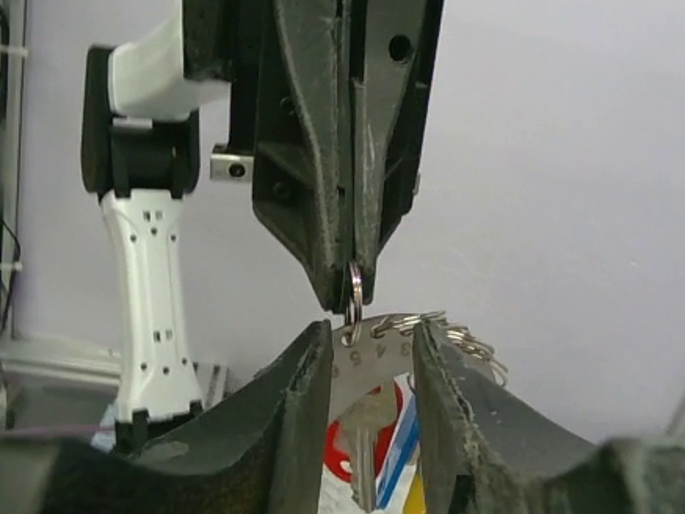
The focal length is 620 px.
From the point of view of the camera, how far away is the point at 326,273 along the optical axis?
16.1cm

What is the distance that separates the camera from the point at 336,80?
0.183m

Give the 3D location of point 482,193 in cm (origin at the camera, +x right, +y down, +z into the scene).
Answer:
(18.5, -8.4, 80.4)

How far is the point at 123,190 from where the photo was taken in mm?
524

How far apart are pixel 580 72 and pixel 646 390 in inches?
20.33

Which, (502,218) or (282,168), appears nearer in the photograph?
(282,168)

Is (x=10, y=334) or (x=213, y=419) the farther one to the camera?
(x=10, y=334)

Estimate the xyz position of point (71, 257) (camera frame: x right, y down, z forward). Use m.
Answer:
(-0.347, 0.001, 0.805)

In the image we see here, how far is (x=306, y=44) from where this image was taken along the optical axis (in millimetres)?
184

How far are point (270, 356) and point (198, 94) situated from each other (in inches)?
20.06

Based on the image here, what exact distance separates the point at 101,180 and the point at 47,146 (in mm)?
274

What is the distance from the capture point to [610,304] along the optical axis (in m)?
0.879

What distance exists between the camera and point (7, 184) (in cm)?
74.6

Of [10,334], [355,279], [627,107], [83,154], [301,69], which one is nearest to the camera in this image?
[355,279]

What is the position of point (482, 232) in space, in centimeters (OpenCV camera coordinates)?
(19.0, -3.3, 82.6)

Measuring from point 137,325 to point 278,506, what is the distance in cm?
47.7

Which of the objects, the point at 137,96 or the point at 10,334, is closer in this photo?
the point at 137,96

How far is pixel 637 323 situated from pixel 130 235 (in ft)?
2.392

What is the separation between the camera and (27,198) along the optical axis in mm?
770

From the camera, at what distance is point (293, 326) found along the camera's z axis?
865 mm

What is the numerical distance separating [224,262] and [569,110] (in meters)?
0.489

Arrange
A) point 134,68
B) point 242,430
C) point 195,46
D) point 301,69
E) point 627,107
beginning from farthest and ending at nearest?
point 627,107 > point 134,68 > point 195,46 > point 301,69 > point 242,430

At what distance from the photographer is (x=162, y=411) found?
518 millimetres
